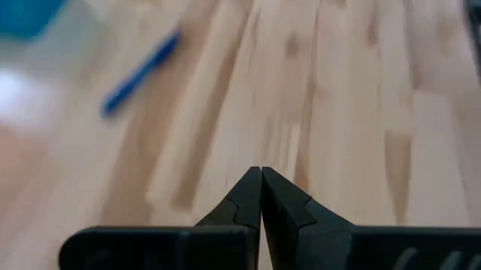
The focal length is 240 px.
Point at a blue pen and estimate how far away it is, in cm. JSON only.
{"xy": [128, 88], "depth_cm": 27.8}
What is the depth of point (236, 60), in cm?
30.9
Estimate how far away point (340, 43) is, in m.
0.34
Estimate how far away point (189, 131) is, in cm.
26.4
